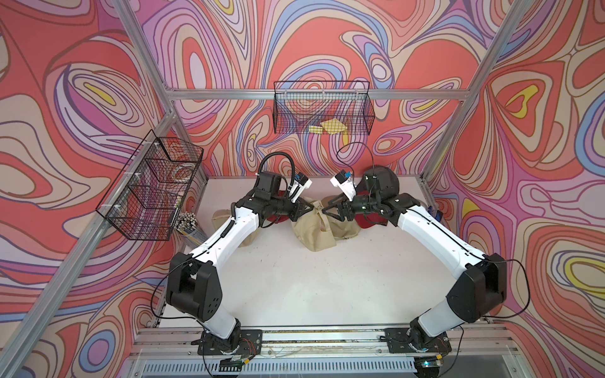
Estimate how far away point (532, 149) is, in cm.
67.1
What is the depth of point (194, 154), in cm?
88.3
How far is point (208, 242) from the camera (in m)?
0.494
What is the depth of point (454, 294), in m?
0.472
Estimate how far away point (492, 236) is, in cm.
82.6
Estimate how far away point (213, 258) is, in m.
0.463
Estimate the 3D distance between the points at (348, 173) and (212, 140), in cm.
72.9
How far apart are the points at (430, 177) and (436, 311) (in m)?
0.843
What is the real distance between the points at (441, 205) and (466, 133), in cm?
35.2
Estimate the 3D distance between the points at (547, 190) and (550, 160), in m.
0.081
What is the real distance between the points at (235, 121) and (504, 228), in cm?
109.8
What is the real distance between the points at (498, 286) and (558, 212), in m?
0.363
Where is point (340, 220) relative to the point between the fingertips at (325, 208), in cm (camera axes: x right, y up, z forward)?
4.0, -3.6, -6.0
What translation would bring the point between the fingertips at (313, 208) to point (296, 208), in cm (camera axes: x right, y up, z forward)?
-5.6, 0.5, -9.1
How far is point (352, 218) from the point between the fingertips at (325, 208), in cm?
10.8
